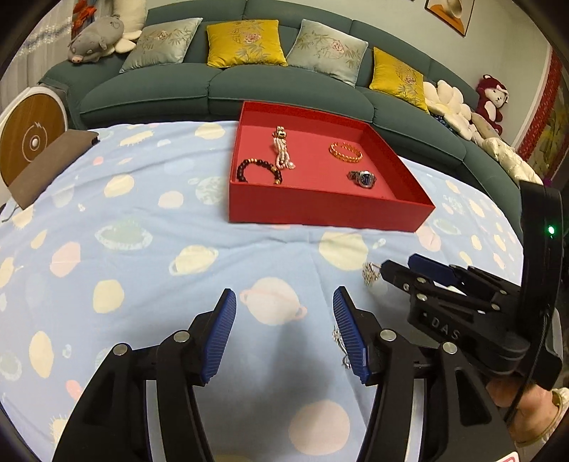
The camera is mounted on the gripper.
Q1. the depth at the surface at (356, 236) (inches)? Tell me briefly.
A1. 9 inches.

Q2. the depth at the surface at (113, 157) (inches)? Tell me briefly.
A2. 10 inches.

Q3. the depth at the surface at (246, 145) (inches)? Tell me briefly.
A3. 12 inches.

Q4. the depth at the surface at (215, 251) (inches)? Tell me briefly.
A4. 7 inches.

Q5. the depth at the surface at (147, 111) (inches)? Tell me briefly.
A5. 26 inches.

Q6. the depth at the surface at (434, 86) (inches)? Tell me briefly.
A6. 41 inches.

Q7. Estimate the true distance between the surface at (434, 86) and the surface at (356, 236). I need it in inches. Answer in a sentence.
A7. It comes to 68 inches.

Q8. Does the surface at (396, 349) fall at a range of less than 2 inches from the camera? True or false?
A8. false

